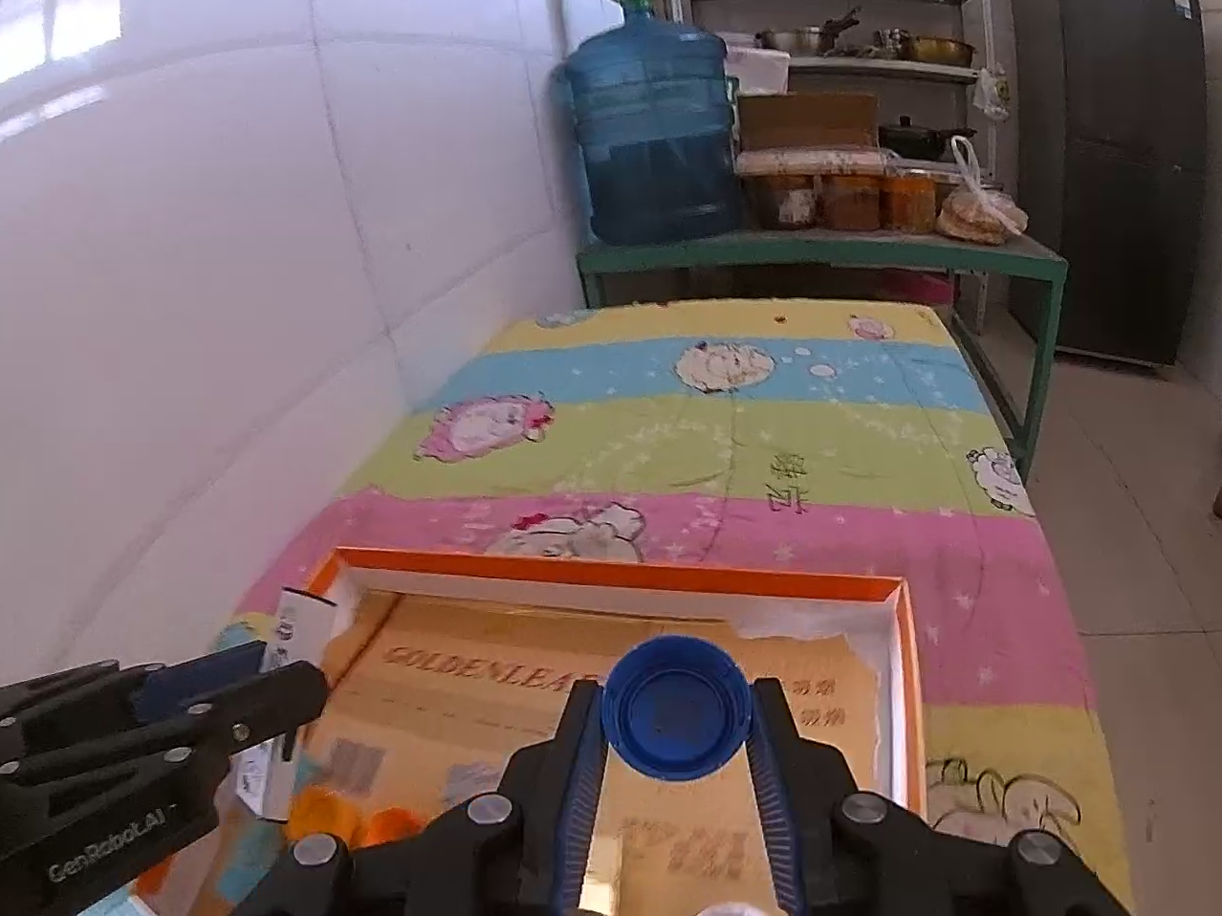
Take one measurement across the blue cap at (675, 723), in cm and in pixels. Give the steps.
True size: about 3.0 cm
Opposite edges: (674, 781), (679, 635)
Apparent size = sqrt((679 - 674)^2 + (781 - 635)^2) = 146 px
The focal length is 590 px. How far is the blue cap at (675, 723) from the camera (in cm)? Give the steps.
Distance = focal length * true size / apparent size = 590 * 3.0 / 146 = 12.1 cm
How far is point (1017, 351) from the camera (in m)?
1.65
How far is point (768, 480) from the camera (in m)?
0.35
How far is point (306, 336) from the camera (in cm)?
37.4
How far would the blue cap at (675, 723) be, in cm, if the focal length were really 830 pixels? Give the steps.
Distance = focal length * true size / apparent size = 830 * 3.0 / 146 = 17.1 cm
